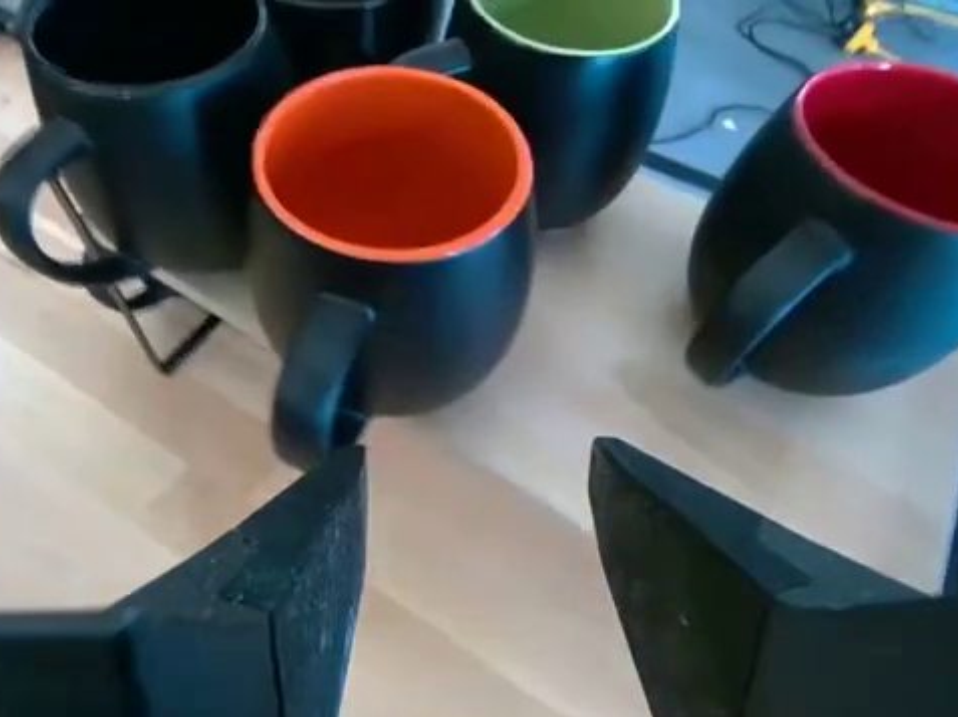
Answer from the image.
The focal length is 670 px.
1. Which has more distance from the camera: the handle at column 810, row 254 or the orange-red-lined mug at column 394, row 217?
The orange-red-lined mug
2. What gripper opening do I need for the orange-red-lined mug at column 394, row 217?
9.0 centimeters
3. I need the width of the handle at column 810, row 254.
1.8 centimeters
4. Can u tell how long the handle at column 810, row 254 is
6.2 centimeters
